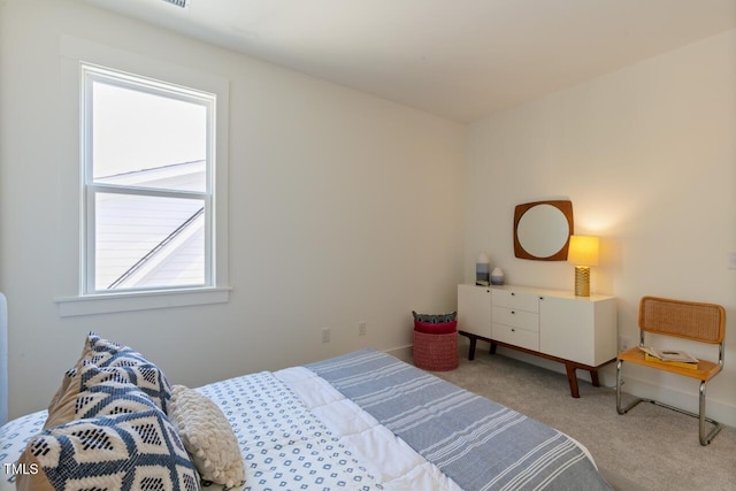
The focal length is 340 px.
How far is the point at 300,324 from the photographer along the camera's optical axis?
2.89 metres

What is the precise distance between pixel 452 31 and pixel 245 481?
2.65m

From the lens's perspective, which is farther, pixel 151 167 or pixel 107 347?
pixel 151 167

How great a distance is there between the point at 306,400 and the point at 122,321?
1460mm

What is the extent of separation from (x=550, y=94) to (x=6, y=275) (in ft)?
14.0

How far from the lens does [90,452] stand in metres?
0.70

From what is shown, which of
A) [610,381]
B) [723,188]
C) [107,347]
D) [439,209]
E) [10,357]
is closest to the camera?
[107,347]

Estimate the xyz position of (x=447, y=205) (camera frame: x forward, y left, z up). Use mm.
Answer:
(3896, -908, 458)

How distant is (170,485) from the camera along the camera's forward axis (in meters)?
0.78

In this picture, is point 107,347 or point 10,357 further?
point 10,357

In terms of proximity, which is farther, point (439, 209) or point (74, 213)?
point (439, 209)

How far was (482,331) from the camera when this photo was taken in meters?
3.36

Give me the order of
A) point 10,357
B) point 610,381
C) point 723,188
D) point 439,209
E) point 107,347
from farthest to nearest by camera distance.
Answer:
1. point 439,209
2. point 610,381
3. point 723,188
4. point 10,357
5. point 107,347

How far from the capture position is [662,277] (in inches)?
102

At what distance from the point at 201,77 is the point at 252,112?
39cm

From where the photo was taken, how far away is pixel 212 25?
7.39 feet

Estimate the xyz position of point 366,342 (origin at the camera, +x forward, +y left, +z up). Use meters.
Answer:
(3.28, 0.02, -0.92)

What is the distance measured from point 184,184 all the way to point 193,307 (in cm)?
89

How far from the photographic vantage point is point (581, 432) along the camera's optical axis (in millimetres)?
2189

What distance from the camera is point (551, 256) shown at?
323 cm

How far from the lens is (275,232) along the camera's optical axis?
2752mm

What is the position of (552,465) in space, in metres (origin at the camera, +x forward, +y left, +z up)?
(1.14, -0.61, -0.73)

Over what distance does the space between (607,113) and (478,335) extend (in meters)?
2.26
